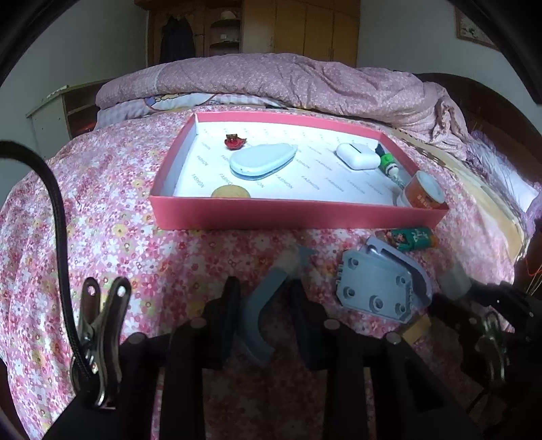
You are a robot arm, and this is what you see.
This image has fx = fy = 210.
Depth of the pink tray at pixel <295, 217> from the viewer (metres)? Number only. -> 0.144
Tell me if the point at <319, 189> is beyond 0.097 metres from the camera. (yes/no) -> Yes
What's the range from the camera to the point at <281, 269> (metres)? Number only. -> 0.116
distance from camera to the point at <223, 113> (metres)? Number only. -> 0.231
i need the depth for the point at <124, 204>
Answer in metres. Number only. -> 0.157
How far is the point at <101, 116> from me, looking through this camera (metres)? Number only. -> 0.537
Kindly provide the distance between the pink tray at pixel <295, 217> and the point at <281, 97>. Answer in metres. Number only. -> 0.642
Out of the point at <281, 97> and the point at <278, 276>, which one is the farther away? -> point at <281, 97>
